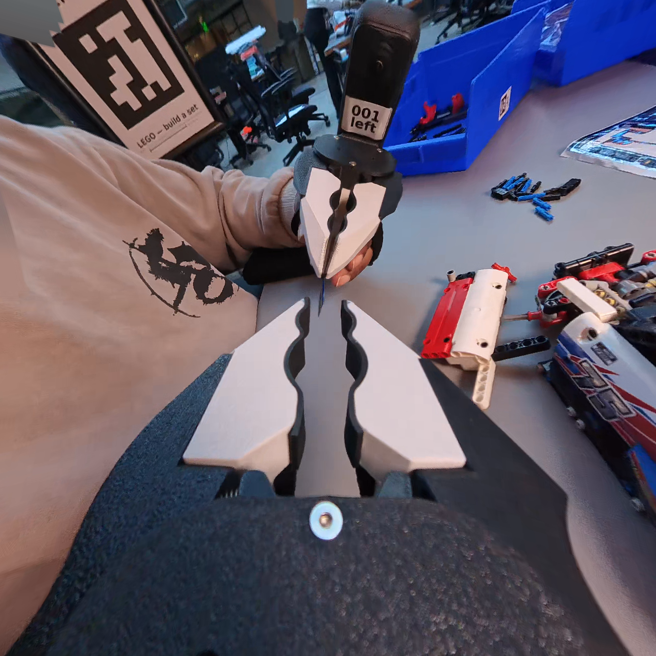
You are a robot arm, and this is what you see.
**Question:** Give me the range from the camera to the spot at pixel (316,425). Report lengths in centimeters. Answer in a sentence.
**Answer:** The distance from the camera to the spot at pixel (316,425) is 23.1cm.

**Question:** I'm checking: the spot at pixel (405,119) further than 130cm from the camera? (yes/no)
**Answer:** No.

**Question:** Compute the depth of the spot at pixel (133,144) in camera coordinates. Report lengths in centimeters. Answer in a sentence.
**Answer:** The estimated depth of the spot at pixel (133,144) from the camera is 61.1cm.

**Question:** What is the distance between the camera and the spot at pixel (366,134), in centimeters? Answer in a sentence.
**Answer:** The spot at pixel (366,134) lies at roughly 24.7cm from the camera.

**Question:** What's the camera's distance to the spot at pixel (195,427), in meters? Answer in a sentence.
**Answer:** The spot at pixel (195,427) appears at a camera distance of 0.070m.

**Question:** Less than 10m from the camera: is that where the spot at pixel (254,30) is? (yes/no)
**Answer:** Yes.

